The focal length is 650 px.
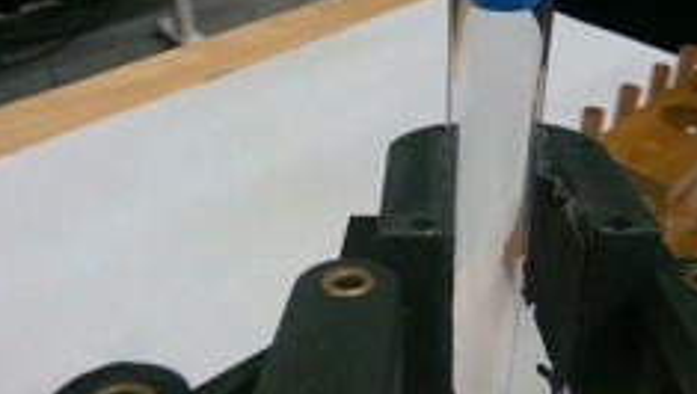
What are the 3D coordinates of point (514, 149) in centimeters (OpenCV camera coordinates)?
(2.1, -0.6, 7.9)

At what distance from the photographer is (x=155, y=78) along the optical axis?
49.6 cm

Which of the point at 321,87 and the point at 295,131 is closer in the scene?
the point at 295,131

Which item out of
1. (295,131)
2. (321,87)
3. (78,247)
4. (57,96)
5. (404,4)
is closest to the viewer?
(78,247)

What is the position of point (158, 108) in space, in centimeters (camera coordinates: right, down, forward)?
(-11.8, -5.7, 42.4)

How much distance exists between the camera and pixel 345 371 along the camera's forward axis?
62mm

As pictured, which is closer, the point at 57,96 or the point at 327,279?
the point at 327,279

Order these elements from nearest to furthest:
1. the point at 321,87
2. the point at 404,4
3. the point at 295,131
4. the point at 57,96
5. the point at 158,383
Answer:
the point at 158,383
the point at 295,131
the point at 321,87
the point at 57,96
the point at 404,4

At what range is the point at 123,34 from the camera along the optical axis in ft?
6.38

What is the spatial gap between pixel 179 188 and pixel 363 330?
1.009ft

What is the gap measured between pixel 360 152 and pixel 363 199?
0.145 ft

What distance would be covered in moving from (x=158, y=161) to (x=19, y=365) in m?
0.14

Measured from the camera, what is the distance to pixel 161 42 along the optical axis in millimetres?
1897

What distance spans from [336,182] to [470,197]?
27.5 centimetres

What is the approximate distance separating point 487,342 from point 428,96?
0.34m

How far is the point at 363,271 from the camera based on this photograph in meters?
0.07

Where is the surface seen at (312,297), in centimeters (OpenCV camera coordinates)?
(-0.4, 1.1, 7.2)

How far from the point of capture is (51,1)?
2.10m

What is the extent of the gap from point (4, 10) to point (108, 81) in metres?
1.82

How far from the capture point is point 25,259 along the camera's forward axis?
12.70 inches

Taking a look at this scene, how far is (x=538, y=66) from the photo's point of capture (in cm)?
7.4

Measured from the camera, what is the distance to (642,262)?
0.07 metres

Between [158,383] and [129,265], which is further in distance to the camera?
[129,265]
